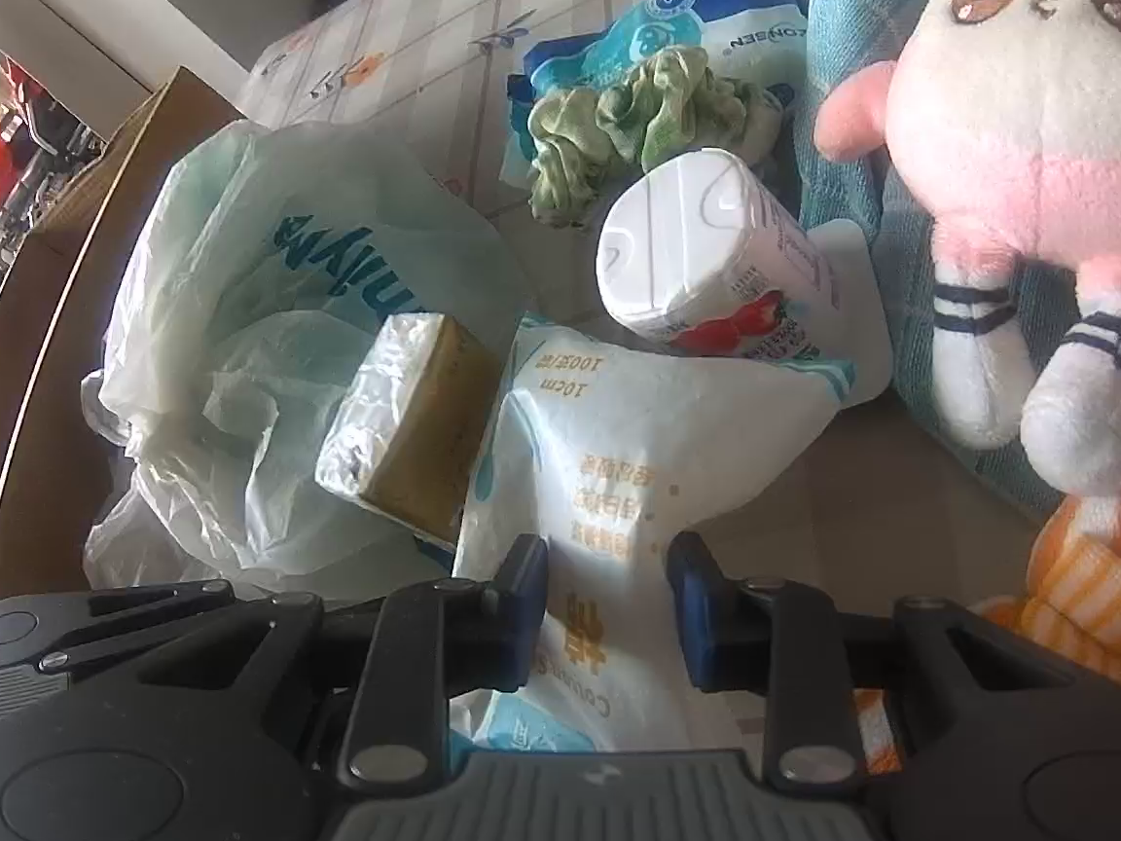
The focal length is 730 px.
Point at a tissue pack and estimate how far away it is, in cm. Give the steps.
Position in the image: (409, 430)
Opposite edges: (381, 515), (449, 317)
Size in the image = sqrt((449 - 381)**2 + (515 - 317)**2) = 209 px
Real size ~ 5.2 cm
Distance = focal length * real size / size in the image = 730 * 5.2 / 209 = 18.2 cm
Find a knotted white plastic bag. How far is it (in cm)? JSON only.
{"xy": [282, 313], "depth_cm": 22.3}
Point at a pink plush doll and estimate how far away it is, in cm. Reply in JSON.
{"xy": [1109, 128], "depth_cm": 10.5}
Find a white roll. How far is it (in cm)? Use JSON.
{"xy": [710, 265], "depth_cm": 16.2}
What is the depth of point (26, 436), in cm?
25.5
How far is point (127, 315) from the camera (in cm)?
22.9
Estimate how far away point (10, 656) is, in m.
0.127
